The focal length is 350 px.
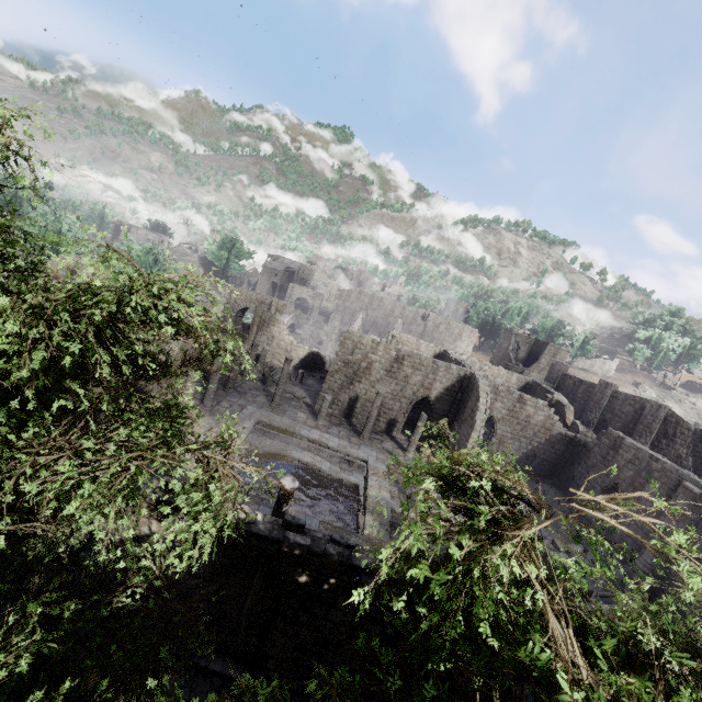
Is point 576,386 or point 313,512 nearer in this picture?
point 313,512

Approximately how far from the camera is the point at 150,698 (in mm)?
9531

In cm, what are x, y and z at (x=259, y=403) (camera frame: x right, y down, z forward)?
(-665, 378, 2548)

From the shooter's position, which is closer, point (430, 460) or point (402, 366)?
point (430, 460)

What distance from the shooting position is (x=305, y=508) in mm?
16781

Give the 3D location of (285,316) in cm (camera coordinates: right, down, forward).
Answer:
(-1156, -612, 6216)

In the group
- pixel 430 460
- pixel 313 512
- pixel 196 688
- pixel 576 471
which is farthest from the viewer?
pixel 576 471

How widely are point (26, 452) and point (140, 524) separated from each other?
3.43m

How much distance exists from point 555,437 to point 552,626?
29.7 meters

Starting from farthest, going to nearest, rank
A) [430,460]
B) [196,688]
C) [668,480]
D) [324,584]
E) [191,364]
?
[668,480], [196,688], [324,584], [191,364], [430,460]

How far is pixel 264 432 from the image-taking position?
880 inches

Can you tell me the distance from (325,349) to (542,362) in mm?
36403

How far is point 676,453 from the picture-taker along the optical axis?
1126 inches

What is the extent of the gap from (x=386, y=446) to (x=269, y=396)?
975 centimetres

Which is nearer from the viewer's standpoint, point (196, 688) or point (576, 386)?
point (196, 688)

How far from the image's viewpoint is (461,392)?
27.1m

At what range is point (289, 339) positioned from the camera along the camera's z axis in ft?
123

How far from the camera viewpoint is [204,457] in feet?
18.4

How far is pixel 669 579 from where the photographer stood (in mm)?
17609

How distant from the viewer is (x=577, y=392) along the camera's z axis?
35688mm

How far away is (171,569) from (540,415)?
2740 centimetres

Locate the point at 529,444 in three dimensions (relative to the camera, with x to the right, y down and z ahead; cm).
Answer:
(1417, 746, 2791)

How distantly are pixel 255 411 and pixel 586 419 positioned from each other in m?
31.4
